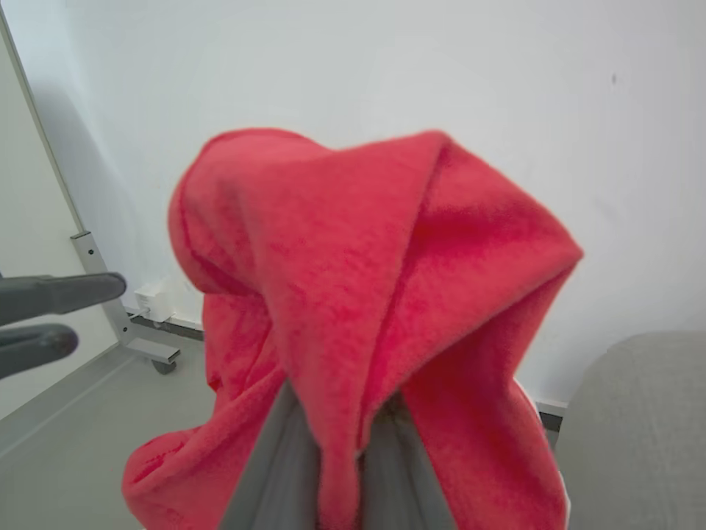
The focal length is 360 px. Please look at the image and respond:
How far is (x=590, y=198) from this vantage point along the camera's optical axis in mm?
495

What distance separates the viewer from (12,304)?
5.66 inches

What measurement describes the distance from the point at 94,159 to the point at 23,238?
27.9cm

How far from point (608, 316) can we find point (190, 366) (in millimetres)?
933

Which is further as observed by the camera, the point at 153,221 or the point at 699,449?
the point at 153,221

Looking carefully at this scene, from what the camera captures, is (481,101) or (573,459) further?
(481,101)

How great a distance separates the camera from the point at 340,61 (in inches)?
22.18

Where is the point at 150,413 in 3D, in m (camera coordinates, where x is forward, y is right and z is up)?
(0.792, -0.470, -0.342)

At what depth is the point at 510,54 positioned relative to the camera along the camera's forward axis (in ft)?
1.548

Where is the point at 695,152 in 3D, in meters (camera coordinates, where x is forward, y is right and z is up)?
(0.427, 0.409, 0.136)

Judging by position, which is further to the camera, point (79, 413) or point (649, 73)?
point (79, 413)

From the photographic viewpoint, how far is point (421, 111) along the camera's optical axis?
54.4 centimetres

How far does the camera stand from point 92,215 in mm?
1013

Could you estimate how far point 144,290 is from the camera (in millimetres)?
1006

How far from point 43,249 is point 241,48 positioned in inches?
23.63

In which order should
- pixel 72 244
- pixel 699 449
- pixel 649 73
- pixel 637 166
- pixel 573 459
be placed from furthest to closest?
1. pixel 72 244
2. pixel 637 166
3. pixel 649 73
4. pixel 573 459
5. pixel 699 449

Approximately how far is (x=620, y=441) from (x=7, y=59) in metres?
1.141

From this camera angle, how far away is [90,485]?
630 mm

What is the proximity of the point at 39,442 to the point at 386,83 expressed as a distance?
1.019 m

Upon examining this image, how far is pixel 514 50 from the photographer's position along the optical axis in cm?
46.8

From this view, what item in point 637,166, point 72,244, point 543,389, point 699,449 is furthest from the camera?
point 72,244

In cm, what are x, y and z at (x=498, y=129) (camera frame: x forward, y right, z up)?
(51.1, 20.0, 18.6)

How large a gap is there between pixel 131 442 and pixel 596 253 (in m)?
0.932
